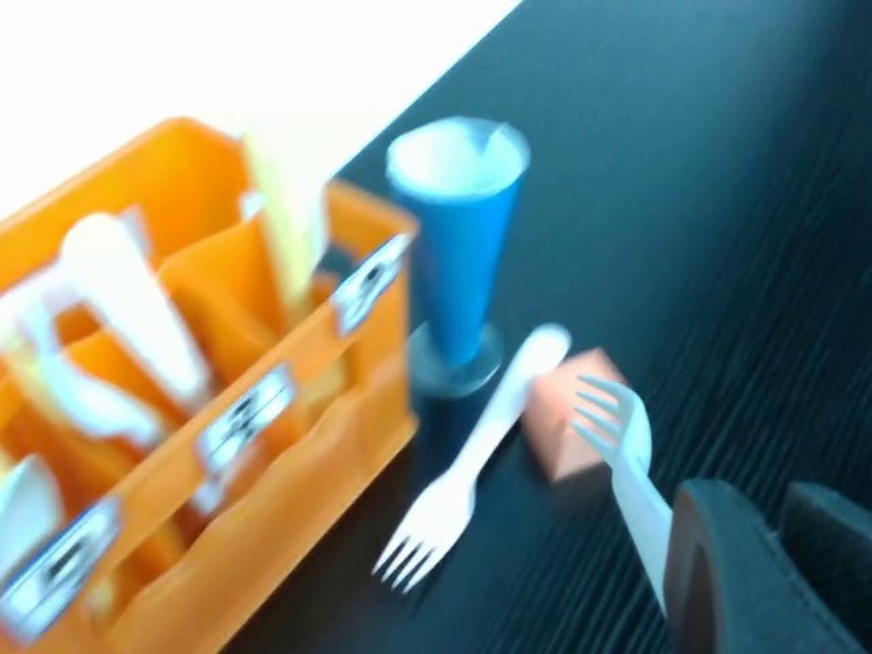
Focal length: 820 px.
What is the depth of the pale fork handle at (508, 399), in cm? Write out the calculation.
Physical size: about 2.1 cm
Edges: (496, 390), (523, 410)
Size in pixels = sqrt((523 - 496)^2 + (410 - 390)^2) = 34 px
Depth = focal length * physical size / size in pixels = 820 * 2.1 / 34 = 50.6 cm
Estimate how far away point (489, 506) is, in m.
0.446
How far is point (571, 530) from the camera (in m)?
0.432
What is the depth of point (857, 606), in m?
0.091
